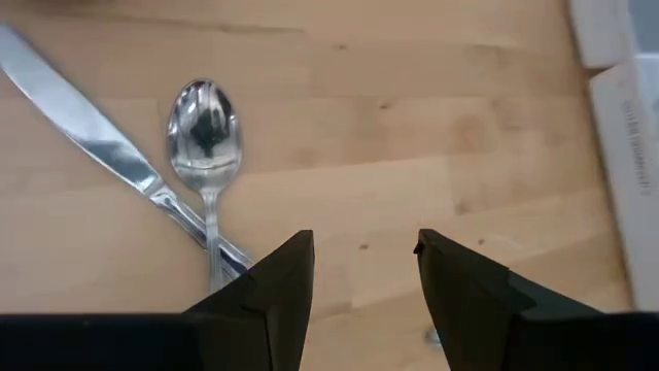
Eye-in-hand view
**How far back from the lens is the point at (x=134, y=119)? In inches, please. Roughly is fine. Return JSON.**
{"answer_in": 7}

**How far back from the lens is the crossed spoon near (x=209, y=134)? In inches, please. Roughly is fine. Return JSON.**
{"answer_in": 7}

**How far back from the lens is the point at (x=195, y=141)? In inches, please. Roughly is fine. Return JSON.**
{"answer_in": 7}

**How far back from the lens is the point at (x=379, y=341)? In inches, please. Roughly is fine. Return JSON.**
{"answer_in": 9}

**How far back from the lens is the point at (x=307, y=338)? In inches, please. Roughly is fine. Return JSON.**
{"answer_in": 8}

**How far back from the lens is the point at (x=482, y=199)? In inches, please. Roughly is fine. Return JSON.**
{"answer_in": 11}

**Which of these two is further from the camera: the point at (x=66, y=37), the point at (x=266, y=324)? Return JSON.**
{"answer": "point at (x=66, y=37)"}

